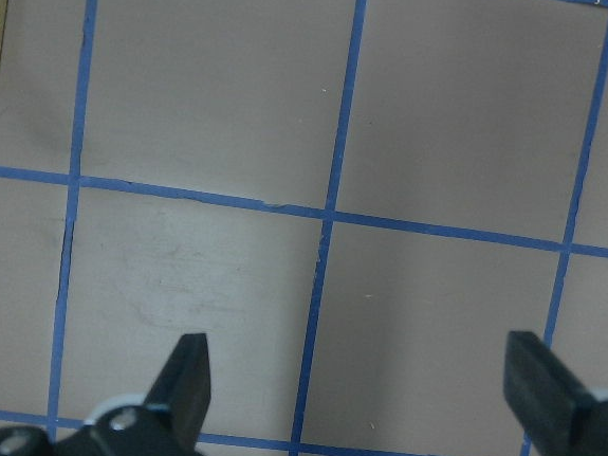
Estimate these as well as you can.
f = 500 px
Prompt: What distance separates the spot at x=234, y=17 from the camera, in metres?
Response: I'd estimate 0.447 m.

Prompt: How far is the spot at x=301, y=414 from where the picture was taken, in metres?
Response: 0.498 m, roughly.

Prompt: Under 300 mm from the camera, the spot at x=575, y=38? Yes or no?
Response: No.

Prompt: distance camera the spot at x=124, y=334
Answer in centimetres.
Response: Its depth is about 48.3 cm.

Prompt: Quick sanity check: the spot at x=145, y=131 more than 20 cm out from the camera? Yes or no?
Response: Yes.

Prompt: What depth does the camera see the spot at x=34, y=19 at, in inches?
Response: 17.5 in from the camera.

